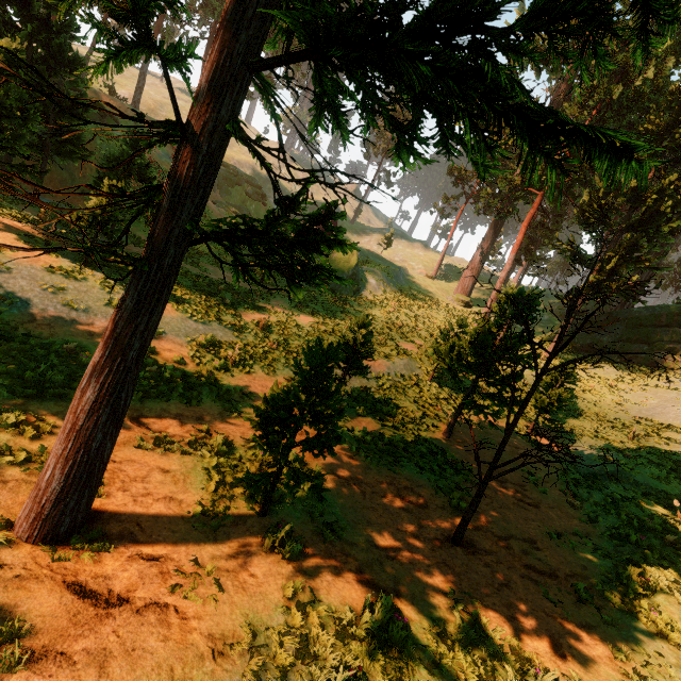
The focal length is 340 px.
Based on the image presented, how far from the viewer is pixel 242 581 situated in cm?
513

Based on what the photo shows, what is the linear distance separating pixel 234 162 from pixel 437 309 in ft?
161

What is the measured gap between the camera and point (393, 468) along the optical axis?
32.0 ft

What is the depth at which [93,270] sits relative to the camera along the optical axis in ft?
44.9

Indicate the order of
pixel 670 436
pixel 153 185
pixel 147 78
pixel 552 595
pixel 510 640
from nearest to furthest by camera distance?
1. pixel 153 185
2. pixel 510 640
3. pixel 552 595
4. pixel 670 436
5. pixel 147 78

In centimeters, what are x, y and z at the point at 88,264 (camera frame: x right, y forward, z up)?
(-1038, 1405, 314)

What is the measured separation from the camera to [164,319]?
531 inches

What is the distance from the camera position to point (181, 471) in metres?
6.95

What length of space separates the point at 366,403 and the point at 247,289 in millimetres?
13253

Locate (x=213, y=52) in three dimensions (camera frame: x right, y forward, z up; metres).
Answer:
(-1.44, 3.85, 3.25)

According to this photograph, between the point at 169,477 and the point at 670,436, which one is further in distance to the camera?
the point at 670,436

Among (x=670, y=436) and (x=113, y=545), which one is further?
(x=670, y=436)

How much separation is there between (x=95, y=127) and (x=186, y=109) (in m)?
48.6

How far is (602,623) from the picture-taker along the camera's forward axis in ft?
21.7

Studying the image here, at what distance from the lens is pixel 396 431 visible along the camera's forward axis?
12.2m

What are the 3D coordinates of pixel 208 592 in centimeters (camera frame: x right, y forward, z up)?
(-184, 473, -350)

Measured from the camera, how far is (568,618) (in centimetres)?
652

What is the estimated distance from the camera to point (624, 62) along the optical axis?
984 inches

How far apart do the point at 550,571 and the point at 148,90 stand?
283 ft

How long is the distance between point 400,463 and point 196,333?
947 centimetres

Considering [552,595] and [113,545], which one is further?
[552,595]

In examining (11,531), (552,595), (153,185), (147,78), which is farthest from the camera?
(147,78)

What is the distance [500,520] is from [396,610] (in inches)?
193
